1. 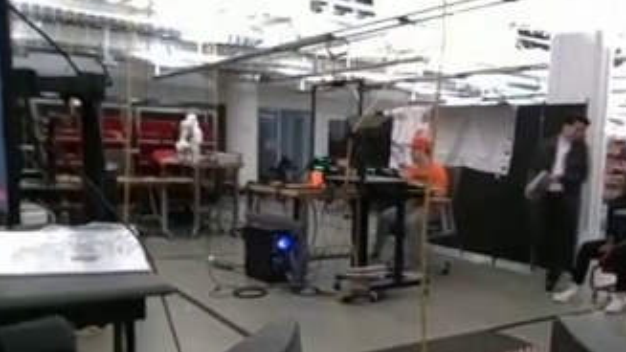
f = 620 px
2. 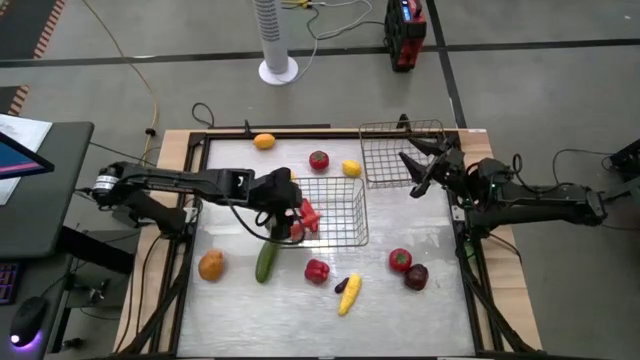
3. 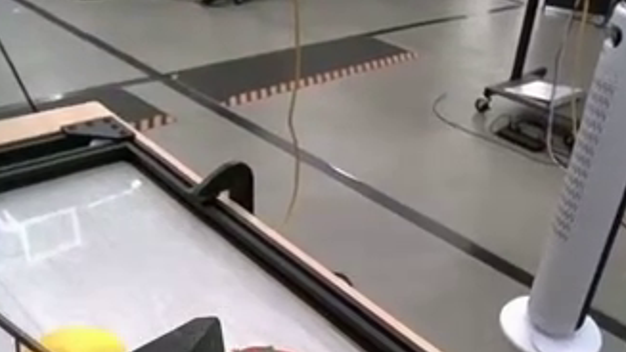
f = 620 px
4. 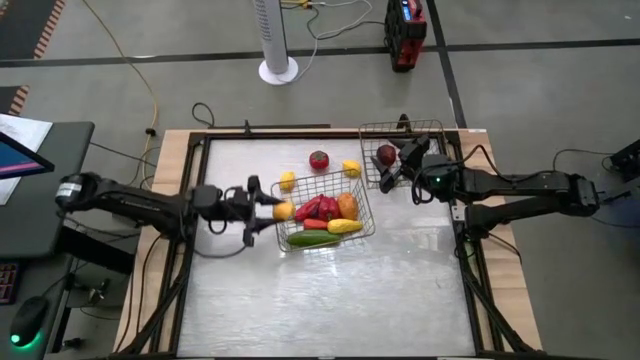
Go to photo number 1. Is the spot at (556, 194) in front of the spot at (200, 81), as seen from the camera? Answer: yep
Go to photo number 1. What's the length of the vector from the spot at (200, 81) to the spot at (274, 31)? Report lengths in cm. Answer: Approximately 81 cm.
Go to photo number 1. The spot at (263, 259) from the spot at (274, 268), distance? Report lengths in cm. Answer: Close to 14 cm.
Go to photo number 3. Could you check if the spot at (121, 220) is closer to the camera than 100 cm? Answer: yep
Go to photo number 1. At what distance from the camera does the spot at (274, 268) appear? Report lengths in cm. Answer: Roughly 472 cm from the viewpoint.
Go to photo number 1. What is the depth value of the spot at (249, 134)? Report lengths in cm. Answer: It's roughly 580 cm from the lens.
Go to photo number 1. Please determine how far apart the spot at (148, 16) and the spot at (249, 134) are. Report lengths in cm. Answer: roughly 128 cm
